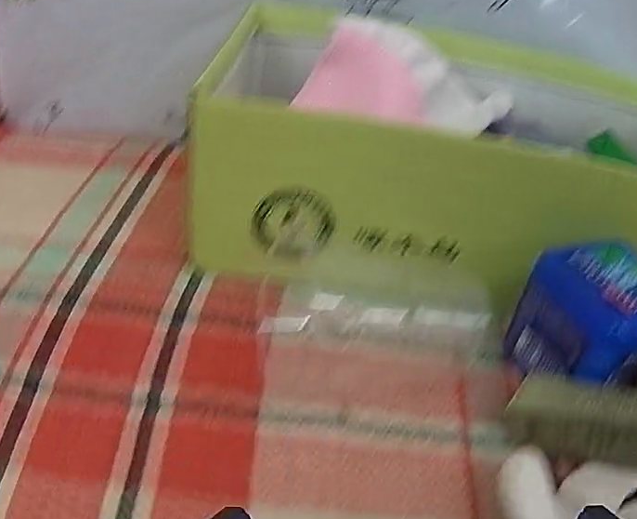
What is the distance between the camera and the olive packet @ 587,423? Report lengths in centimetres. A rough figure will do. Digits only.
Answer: 23
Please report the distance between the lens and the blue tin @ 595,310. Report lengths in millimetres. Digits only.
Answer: 246
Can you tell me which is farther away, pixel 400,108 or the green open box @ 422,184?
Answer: pixel 400,108
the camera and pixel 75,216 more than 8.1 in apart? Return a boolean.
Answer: true
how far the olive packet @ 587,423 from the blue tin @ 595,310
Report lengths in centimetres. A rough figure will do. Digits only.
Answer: 4
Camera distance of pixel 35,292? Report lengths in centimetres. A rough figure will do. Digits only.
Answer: 29
